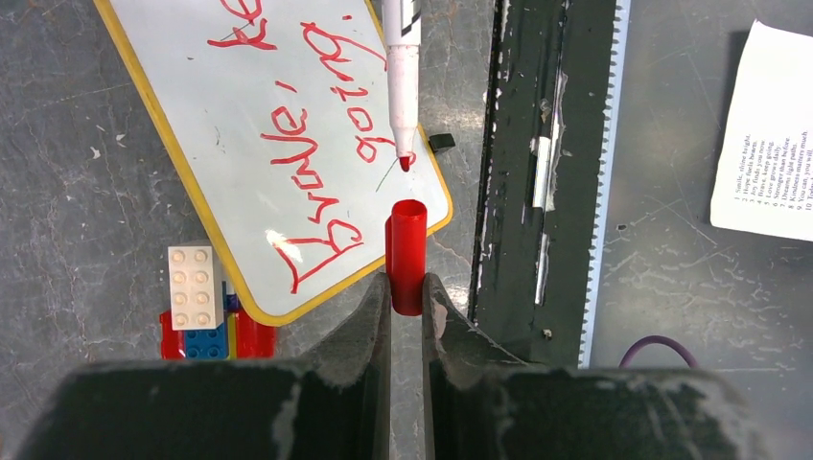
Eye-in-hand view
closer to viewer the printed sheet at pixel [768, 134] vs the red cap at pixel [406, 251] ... The red cap
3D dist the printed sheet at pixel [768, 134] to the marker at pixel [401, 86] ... 20in
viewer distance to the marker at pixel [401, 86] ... 4in
